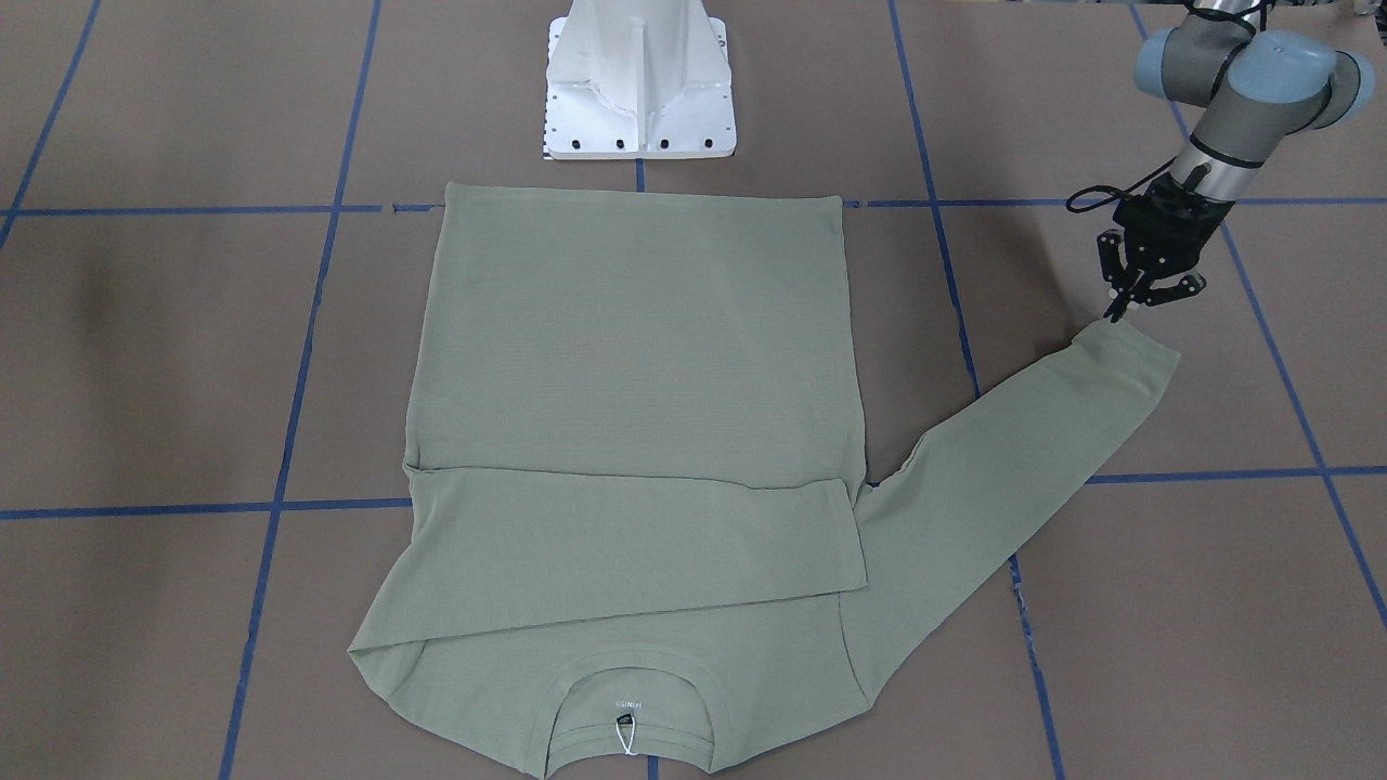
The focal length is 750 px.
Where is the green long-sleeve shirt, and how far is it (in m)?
(650, 537), 0.808 m
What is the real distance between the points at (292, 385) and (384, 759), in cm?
43.1
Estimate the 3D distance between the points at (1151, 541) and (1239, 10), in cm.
59.0
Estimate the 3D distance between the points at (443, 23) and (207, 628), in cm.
88.2
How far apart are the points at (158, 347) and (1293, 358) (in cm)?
139.3
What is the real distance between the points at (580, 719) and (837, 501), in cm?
34.7
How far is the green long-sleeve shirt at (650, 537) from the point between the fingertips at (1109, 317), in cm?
63.0
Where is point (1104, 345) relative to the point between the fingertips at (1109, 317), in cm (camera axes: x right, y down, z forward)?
-0.3, 3.4, 0.4
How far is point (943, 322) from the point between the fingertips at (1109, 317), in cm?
20.4
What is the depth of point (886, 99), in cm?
110.9
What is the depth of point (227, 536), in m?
0.794
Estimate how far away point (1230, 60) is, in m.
0.810
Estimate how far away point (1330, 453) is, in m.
0.889
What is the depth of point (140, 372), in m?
0.870
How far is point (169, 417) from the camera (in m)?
0.845
